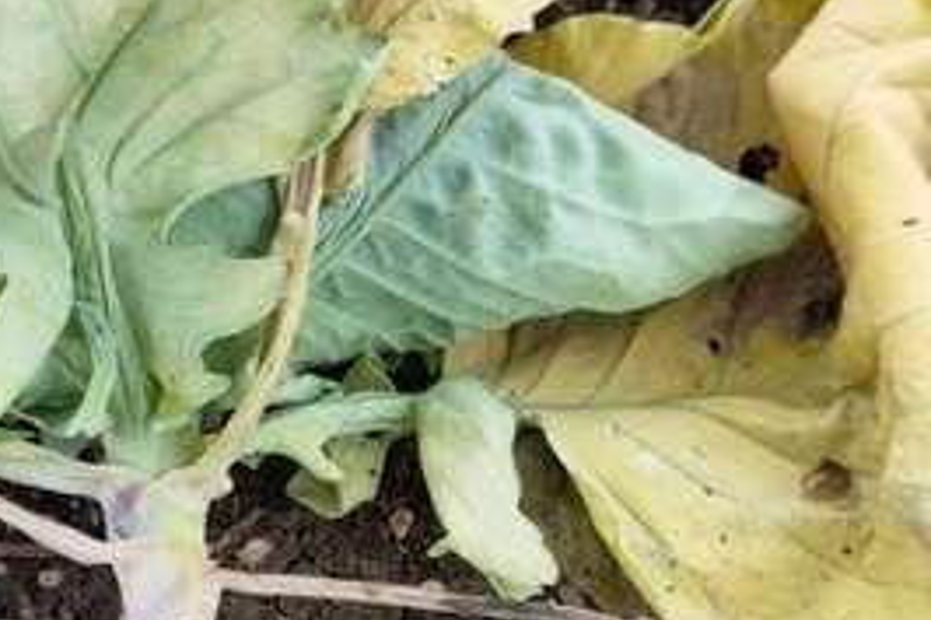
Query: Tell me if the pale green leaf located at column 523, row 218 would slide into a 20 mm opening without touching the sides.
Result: No
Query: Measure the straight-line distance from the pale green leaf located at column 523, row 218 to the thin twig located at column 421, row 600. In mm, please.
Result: 63
